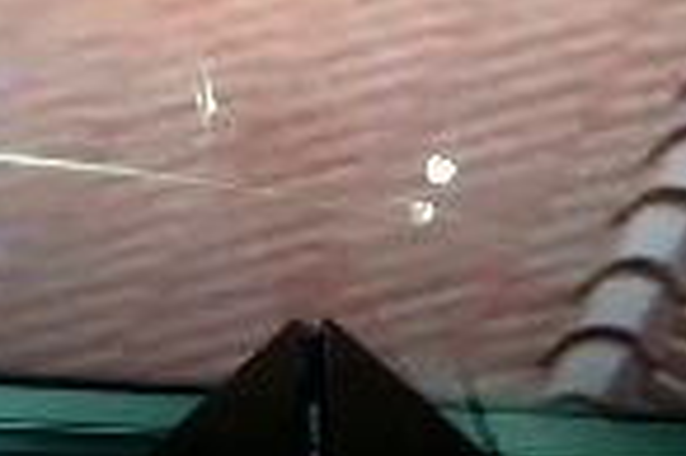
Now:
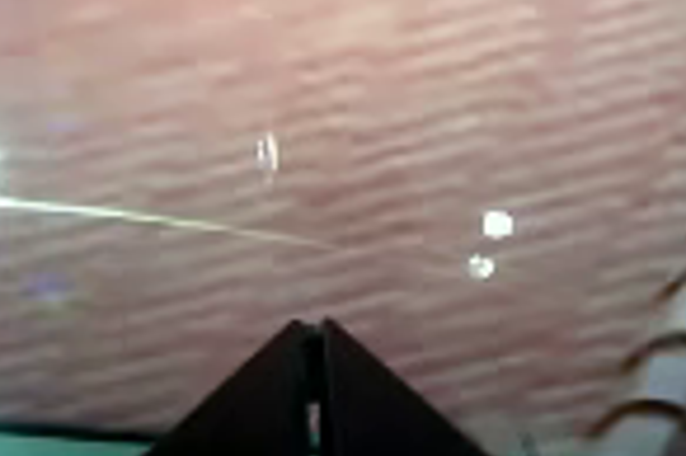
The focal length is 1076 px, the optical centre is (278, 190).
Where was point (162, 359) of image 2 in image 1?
[104, 301]
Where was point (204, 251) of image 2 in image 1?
[142, 190]
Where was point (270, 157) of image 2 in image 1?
[207, 91]
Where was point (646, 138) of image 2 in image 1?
[596, 63]
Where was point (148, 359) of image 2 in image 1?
[89, 301]
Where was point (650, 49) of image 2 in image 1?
out of view
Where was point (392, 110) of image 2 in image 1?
[333, 39]
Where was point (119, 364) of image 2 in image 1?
[60, 307]
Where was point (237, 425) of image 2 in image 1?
on the gripper
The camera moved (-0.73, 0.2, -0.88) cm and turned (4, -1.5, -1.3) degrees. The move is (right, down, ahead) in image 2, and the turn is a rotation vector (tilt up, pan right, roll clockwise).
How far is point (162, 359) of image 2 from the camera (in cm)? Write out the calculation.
Same point in image 1: (104, 301)
Lens distortion: small
Without the rotation = (104, 301) rotated by (-4, 1.5, 1.3) degrees = (128, 373)
Disparity in x = 128 - 162 = -34 px
Pixels from centre = 128 - 278 = -150 px
Depth = (focal length * move right - pixels from centre * move ahead) / disparity = (1076 * (-0.73) - (-150) * (-0.88)) / (-34) = (-785.48 - 132) / (-34) = -917.48 / (-34) = 27.0 cm
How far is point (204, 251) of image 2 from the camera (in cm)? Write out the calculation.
Same point in image 1: (142, 190)
Lens distortion: small
Without the rotation = (142, 190) rotated by (-4, 1.5, 1.3) degrees = (169, 262)
Disparity in x = 169 - 204 = -35 px
Pixels from centre = 169 - 278 = -109 px
Depth = (focal length * move right - pixels from centre * move ahead) / disparity = (1076 * (-0.73) - (-109) * (-0.88)) / (-35) = (-785.48 - 95.92) / (-35) = -881.4 / (-35) = 25.2 cm
